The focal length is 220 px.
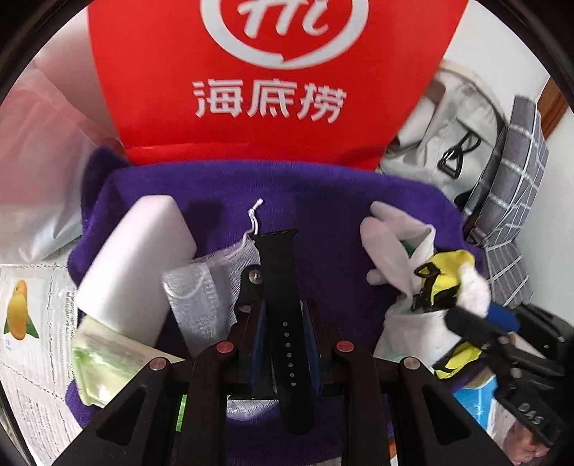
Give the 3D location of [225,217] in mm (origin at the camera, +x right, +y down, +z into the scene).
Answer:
(-45, -24, 166)

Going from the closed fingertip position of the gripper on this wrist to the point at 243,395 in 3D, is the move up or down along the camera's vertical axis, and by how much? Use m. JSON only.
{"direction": "down", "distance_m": 0.018}

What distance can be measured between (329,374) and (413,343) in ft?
0.33

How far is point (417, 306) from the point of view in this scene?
0.436ft

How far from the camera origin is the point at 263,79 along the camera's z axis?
100 mm

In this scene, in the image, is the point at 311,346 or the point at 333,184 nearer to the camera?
the point at 311,346

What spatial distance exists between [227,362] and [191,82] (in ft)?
0.47

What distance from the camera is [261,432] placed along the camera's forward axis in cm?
10.5

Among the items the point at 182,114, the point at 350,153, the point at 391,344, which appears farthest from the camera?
the point at 350,153

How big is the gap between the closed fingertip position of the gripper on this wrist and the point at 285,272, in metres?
0.02

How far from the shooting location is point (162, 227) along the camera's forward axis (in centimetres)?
10.8

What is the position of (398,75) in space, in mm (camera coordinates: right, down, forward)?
(76, -115, 97)

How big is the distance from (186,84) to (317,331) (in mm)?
150

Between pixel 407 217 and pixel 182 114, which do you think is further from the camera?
pixel 407 217

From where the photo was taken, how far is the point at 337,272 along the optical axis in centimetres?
16.9

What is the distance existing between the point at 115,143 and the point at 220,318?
0.16m

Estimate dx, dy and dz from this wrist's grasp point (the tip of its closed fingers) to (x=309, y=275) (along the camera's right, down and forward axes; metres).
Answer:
(0.020, -0.015, 0.033)

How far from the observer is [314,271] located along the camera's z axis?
0.542ft

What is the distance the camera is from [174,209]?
0.12 metres

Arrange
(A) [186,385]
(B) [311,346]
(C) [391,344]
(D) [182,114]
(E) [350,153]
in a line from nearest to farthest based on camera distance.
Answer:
1. (A) [186,385]
2. (B) [311,346]
3. (D) [182,114]
4. (C) [391,344]
5. (E) [350,153]

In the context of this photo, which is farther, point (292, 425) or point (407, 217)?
point (407, 217)

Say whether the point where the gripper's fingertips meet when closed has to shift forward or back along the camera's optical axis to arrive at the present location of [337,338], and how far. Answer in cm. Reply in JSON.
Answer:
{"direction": "back", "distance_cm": 4.6}

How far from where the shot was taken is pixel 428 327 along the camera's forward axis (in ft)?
0.41

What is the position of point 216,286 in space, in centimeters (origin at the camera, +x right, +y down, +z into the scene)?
(-4.1, 2.3, 12.9)

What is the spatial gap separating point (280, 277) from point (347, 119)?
0.12 metres

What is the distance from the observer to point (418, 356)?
125mm
